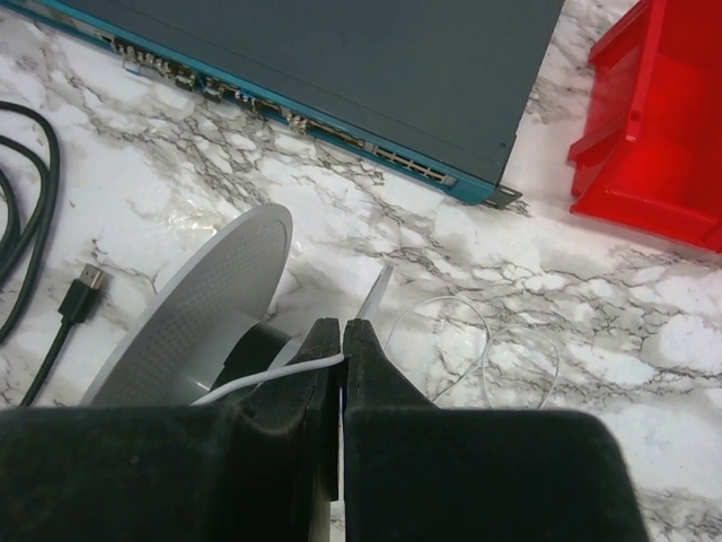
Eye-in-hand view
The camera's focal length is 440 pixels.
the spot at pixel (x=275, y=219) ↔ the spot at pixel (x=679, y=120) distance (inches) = 14.3
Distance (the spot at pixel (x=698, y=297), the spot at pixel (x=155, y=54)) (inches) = 18.4
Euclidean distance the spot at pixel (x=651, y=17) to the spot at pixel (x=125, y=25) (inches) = 14.2
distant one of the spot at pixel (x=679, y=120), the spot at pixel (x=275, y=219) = spot at pixel (x=679, y=120)
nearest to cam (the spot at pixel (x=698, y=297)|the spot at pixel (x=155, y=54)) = spot at pixel (x=155, y=54)
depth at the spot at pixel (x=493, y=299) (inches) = 13.9
